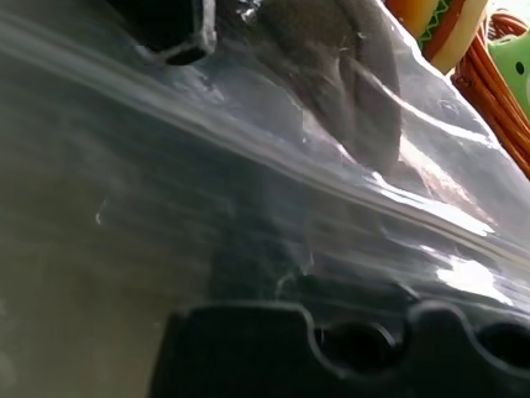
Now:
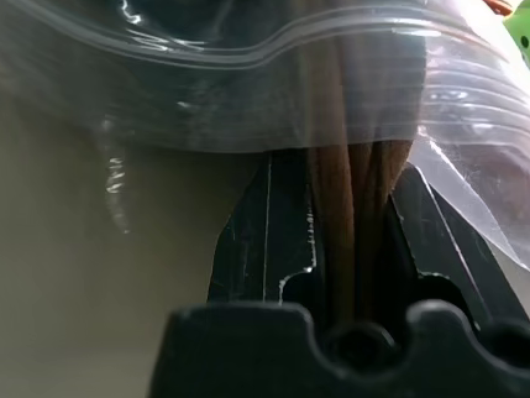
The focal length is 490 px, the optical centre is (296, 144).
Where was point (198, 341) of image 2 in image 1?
on the gripper
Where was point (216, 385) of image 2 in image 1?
on the gripper
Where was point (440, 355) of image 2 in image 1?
on the gripper
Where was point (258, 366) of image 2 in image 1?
on the gripper
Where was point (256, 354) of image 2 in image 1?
on the gripper
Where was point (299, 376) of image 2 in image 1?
on the gripper
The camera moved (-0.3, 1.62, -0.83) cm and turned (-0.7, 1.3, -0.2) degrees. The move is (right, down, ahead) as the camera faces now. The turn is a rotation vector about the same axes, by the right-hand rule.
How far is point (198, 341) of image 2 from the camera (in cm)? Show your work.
In image 1: it moves with the camera, so can't triangulate
Estimated depth ≈ 5.6 cm
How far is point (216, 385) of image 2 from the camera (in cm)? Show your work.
In image 1: it moves with the camera, so can't triangulate
Estimated depth ≈ 5.1 cm
